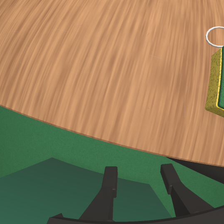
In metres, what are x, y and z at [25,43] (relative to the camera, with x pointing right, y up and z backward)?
(-0.132, 0.101, -0.185)

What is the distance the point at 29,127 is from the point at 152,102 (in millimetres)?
1151

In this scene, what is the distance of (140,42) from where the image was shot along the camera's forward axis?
181mm

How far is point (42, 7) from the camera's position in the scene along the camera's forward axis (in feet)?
0.638

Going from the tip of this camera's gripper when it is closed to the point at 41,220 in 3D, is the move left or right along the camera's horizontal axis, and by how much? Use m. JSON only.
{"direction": "left", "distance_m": 0.240}

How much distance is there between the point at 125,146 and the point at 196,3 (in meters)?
0.273

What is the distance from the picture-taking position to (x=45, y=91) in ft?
0.574

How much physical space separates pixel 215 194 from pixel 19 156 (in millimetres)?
1707

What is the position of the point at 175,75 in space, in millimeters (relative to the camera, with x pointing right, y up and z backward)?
(80, 46, -174)

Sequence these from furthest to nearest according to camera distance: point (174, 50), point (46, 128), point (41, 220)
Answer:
point (46, 128)
point (41, 220)
point (174, 50)

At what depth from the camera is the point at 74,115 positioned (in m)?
0.170

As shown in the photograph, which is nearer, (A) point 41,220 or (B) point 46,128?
(A) point 41,220

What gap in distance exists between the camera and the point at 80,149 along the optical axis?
1.045 m

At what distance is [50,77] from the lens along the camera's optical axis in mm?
177

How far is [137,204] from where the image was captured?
62.4 centimetres

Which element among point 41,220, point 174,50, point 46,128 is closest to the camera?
point 174,50

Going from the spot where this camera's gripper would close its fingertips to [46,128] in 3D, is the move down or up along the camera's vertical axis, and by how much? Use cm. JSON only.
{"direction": "down", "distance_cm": 8.0}

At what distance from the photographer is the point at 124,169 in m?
1.020

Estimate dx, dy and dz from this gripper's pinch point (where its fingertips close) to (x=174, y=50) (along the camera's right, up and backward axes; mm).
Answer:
(62, 129, -67)

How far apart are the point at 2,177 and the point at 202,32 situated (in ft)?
2.532

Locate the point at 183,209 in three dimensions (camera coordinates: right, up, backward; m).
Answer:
(0.036, -0.051, -0.060)

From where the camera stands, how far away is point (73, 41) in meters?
0.183

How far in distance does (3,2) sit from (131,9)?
0.274 meters

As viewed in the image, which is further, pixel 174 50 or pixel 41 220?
pixel 41 220

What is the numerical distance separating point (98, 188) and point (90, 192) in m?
0.090
